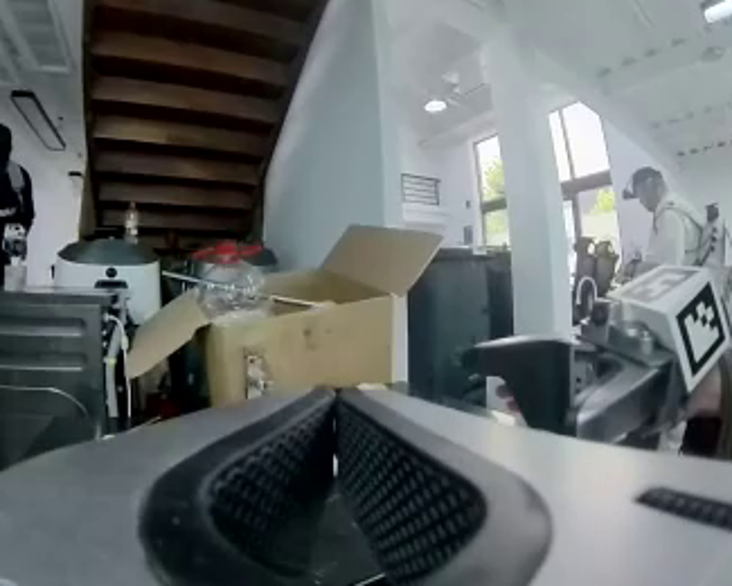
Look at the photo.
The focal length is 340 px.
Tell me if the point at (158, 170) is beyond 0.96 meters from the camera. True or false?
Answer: true
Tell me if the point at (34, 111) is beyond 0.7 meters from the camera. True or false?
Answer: true
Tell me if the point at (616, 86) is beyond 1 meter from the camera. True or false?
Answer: true
